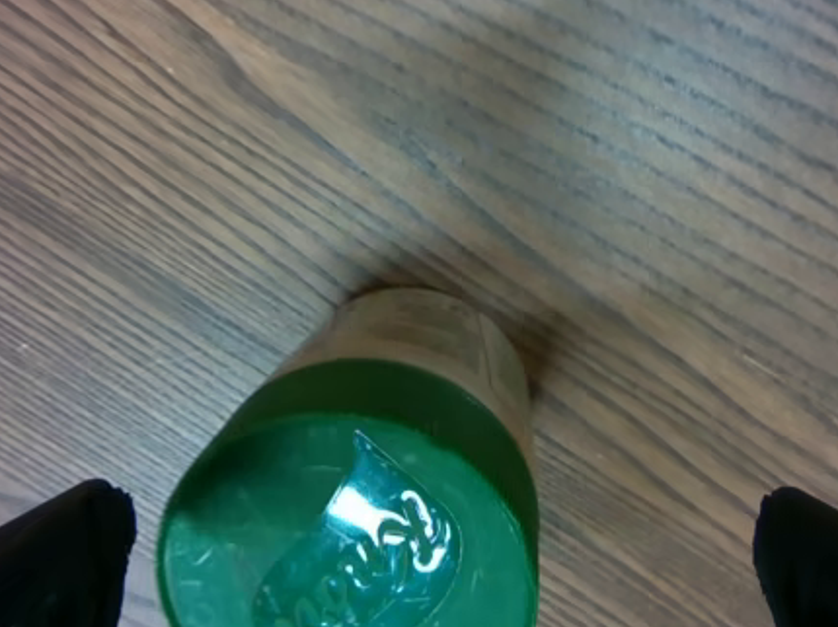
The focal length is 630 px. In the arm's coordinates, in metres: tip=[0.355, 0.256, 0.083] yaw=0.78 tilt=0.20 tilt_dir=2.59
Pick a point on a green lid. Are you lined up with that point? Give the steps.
Green lid: at (351, 522)
Going straight down, the gripper lands at: (455, 506)
Gap right in the picture ≈ -0.016 m
Gap up in the picture ≈ -0.003 m
Picture right, in the arm's axes = (cos(yaw), sin(yaw)) = (cos(0.78), sin(0.78)) = (0.711, 0.703)
Picture up, in the arm's axes = (-sin(yaw), cos(yaw)) = (-0.703, 0.711)
Move = gap right × picture right + gap up × picture up = -0.016 × (0.711, 0.703) + (-0.003) × (-0.703, 0.711) = (-0.009, -0.013) m
Goal = tip + move = (0.355, 0.256) + (-0.009, -0.013) = (0.346, 0.243) m
Length of the move = √((-0.009)² + (-0.013)²) = 0.016 m
Lined up (within 0.02 m)? 0.016 < 0.02, so yes
